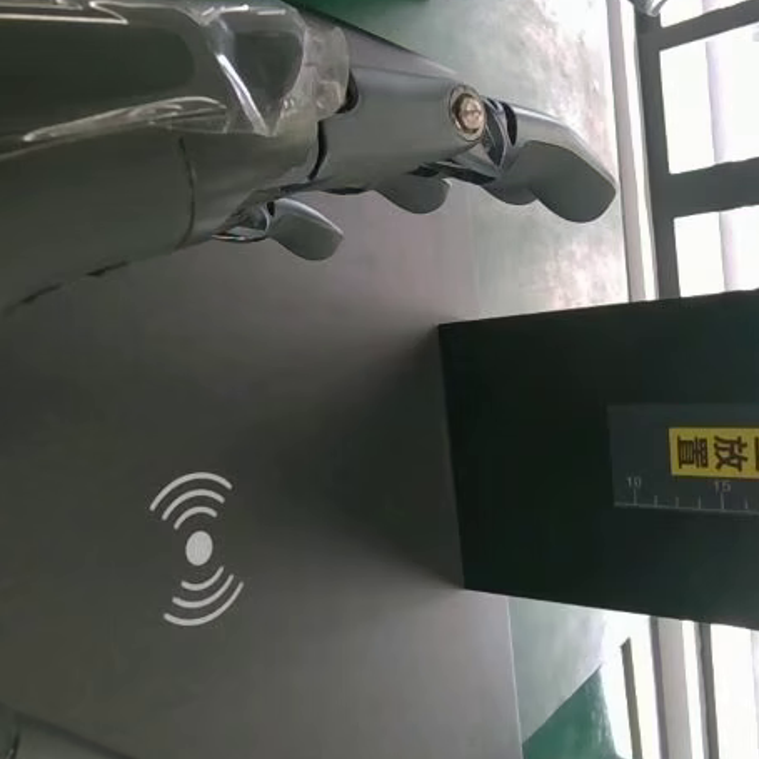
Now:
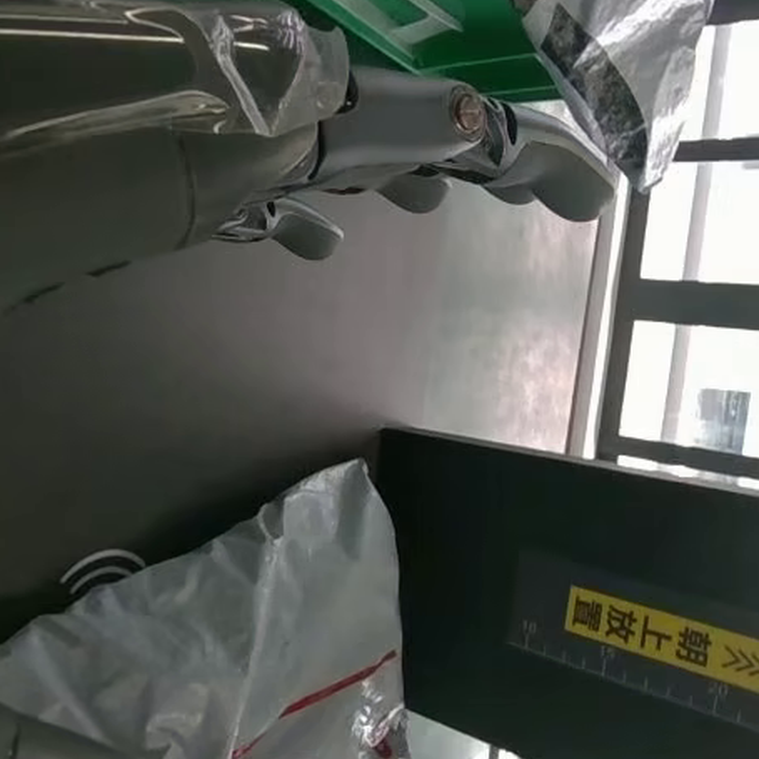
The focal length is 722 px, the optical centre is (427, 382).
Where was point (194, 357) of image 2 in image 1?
[229, 270]
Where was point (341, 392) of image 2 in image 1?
[388, 296]
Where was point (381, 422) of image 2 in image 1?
[435, 320]
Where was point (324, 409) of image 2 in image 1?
[375, 314]
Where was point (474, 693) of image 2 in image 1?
[593, 564]
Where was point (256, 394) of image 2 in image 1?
[301, 304]
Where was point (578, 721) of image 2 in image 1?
[707, 565]
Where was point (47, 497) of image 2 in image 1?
[115, 424]
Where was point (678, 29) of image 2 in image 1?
out of view
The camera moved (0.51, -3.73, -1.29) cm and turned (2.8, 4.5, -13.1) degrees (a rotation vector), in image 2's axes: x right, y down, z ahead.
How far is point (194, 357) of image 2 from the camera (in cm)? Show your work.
Match in image 1: (229, 270)
Lens distortion: small
With the camera's turn undone = (229, 270) rotated by (-2.8, -4.5, 13.1) degrees = (196, 254)
Parallax in y = 254 - 357 = -103 px
Pixels from centre = 254 - 382 = -128 px
Depth = (focal length * move down - pixels from centre * move ahead) / parallax = (722 * (-3.73) - (-128) * (-1.29)) / (-103) = (-2693.06 - 165.12) / (-103) = -2858.18 / (-103) = 27.7 cm
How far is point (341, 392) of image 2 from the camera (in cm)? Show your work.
Match in image 1: (388, 296)
Lens distortion: small
With the camera's turn undone = (388, 296) rotated by (-2.8, -4.5, 13.1) degrees = (348, 318)
Parallax in y = 318 - 392 = -74 px
Pixels from centre = 318 - 382 = -64 px
Depth = (focal length * move down - pixels from centre * move ahead) / parallax = (722 * (-3.73) - (-64) * (-1.29)) / (-74) = (-2693.06 - 82.56) / (-74) = -2775.62 / (-74) = 37.5 cm
